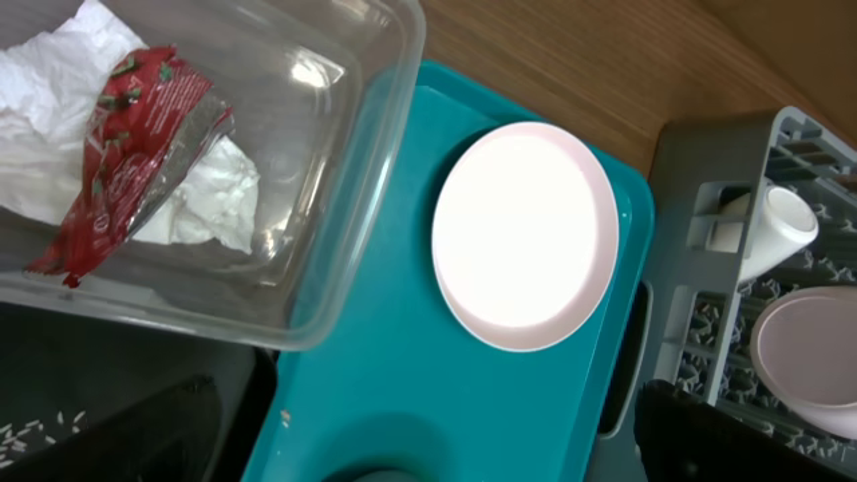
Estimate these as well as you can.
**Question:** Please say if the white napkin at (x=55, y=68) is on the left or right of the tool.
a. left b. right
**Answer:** a. left

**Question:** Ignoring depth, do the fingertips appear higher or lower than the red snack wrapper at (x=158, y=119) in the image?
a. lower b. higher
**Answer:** a. lower

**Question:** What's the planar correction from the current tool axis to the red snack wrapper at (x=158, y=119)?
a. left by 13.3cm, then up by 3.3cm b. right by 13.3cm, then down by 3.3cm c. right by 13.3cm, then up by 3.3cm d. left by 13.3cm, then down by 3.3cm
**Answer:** a. left by 13.3cm, then up by 3.3cm

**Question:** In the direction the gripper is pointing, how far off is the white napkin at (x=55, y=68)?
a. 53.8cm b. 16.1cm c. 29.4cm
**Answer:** b. 16.1cm

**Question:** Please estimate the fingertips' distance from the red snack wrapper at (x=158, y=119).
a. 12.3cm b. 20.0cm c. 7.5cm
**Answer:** b. 20.0cm

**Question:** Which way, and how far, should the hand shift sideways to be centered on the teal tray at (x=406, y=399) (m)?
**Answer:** Left by 0.019m

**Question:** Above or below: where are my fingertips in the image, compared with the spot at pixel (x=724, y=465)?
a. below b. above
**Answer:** b. above

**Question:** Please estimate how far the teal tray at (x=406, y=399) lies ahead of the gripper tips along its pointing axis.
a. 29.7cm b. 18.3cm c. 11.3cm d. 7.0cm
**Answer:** b. 18.3cm

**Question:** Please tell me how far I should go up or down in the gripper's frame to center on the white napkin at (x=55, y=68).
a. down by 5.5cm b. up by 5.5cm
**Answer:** b. up by 5.5cm

